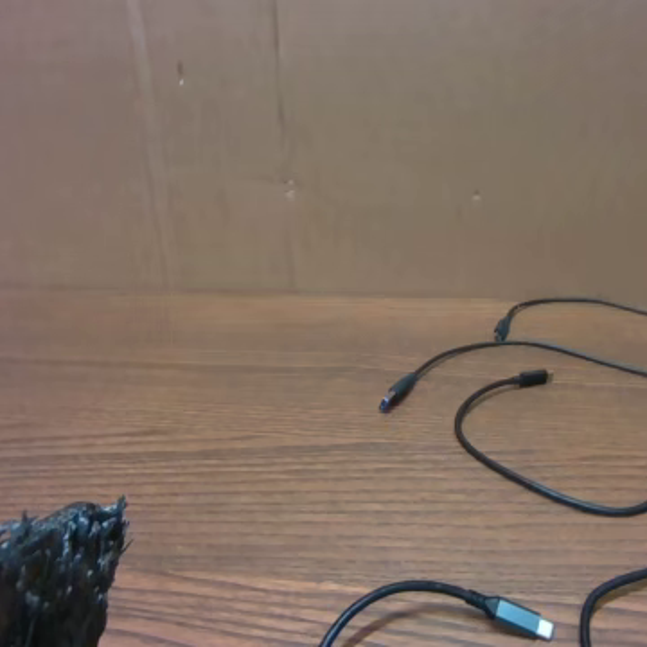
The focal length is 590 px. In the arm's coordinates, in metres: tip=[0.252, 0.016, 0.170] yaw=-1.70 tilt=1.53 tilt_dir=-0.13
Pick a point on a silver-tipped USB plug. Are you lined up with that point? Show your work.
Silver-tipped USB plug: pixel (520, 619)
Going straight down, the gripper lands: below the picture
Offset right in the picture ≈ 0.053 m
Offset up in the picture ≈ 0.116 m
Picture right, in the arm's axes = (cos(yaw), sin(yaw)) = (cos(-1.70), sin(-1.70)) = (-0.129, -0.992)
Picture up, in the arm's axes = (-sin(yaw), cos(yaw)) = (0.992, -0.129)
Move = offset right × picture right + offset up × picture up = 0.053 × (-0.129, -0.992) + 0.116 × (0.992, -0.129) = (0.108, -0.068) m
Goal = tip + move = (0.252, 0.016) + (0.108, -0.068) = (0.360, -0.052) m
Length of the move = √(0.108² + (-0.068)²) = 0.128 m
Lined up (within 0.02 m)? 0.128 ≥ 0.02, so no
